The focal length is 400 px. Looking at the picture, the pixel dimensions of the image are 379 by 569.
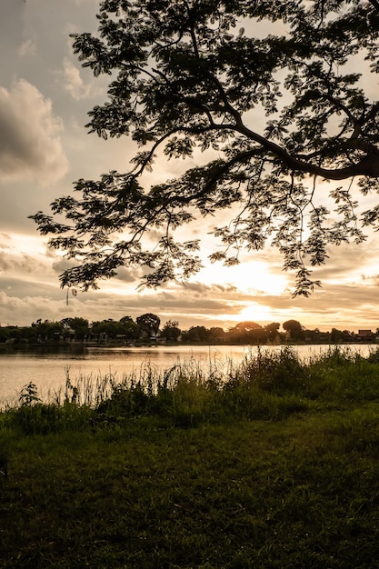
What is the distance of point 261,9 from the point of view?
6.33 meters

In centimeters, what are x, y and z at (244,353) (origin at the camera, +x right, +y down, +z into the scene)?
(178, 224, 1298)

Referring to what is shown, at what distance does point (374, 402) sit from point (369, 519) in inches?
210

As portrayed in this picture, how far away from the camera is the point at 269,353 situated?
11.8 m

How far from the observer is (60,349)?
7900 centimetres

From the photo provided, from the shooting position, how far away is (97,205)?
633 cm

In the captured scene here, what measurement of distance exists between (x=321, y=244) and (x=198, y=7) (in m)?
4.76

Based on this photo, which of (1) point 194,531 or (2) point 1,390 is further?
(2) point 1,390

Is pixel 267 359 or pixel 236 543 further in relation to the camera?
pixel 267 359

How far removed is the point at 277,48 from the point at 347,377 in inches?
321

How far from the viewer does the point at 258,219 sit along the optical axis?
900cm

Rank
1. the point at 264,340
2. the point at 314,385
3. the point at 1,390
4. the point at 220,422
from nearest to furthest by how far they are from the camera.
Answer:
the point at 220,422
the point at 314,385
the point at 264,340
the point at 1,390

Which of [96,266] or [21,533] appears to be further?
[96,266]

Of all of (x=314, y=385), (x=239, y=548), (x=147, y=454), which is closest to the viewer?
(x=239, y=548)

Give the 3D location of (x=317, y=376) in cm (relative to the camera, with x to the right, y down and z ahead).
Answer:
(348, 250, 1077)

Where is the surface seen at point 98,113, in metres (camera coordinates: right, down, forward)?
(-1.50, -2.82, 6.53)

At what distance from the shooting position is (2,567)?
11.0 feet

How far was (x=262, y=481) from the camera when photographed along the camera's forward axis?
190 inches

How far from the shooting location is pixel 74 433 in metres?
7.07

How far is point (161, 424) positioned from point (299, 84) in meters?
6.92

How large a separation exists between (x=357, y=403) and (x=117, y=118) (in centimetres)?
766

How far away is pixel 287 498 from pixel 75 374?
22.1 meters

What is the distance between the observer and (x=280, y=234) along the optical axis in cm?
884
